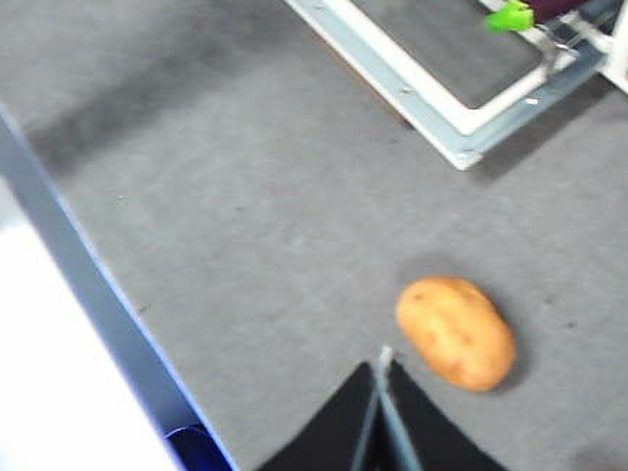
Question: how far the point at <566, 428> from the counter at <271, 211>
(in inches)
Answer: Approx. 11.2 inches

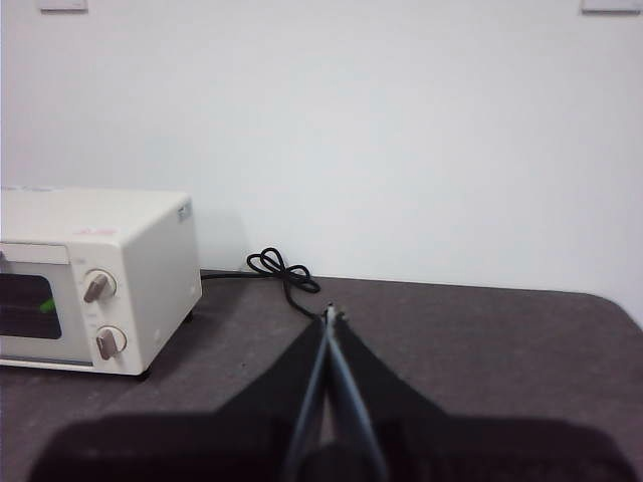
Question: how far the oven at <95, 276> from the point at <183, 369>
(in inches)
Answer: Approx. 7.2 inches

